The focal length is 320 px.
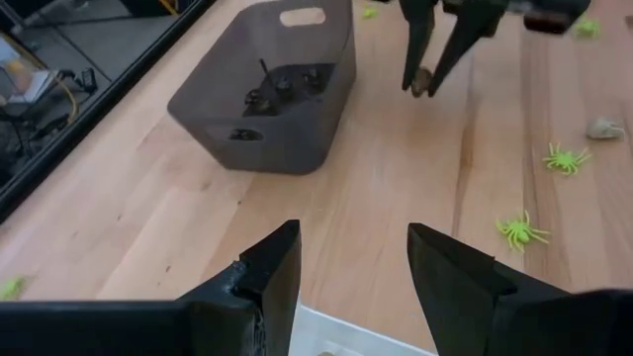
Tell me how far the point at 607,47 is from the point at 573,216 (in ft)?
0.673

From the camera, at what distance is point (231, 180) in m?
0.328

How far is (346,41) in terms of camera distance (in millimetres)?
323

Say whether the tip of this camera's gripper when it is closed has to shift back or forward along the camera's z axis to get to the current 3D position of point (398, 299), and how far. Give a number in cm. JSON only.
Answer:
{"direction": "forward", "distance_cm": 10.9}

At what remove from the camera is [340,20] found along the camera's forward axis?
0.356 m

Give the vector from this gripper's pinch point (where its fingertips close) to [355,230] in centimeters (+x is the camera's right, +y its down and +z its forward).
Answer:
(1.9, 2.1, 14.9)

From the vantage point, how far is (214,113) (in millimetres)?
337

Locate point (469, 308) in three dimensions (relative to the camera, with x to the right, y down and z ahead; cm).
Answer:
(3.1, 2.6, 6.5)

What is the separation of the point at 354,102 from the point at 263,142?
13.0 cm

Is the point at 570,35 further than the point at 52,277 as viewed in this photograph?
Yes

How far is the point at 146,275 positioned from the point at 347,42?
292mm

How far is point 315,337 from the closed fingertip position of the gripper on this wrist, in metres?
0.135

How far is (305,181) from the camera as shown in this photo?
0.303 metres

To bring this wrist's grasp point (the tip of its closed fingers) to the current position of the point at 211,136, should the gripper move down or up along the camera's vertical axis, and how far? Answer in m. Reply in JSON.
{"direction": "up", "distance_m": 0.058}

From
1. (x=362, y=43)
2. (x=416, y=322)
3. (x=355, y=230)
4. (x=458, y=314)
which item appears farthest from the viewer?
(x=362, y=43)

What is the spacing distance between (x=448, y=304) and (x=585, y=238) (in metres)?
0.203

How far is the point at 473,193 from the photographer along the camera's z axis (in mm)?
253

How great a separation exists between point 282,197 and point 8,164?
2.703 metres

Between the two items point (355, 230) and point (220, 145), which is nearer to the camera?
point (355, 230)

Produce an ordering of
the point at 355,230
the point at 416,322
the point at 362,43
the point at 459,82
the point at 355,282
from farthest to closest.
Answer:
the point at 362,43 → the point at 459,82 → the point at 355,230 → the point at 355,282 → the point at 416,322

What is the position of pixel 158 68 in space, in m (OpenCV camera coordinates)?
(-0.267, -0.187, 0.529)

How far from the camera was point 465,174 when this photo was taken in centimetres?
26.5

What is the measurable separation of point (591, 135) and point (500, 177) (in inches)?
3.20

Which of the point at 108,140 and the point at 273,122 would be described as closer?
the point at 273,122

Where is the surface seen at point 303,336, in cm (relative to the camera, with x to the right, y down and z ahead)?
(-1.1, 10.5, 21.6)

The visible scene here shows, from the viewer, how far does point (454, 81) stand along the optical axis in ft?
1.097

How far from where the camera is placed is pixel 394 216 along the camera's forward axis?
0.258 meters
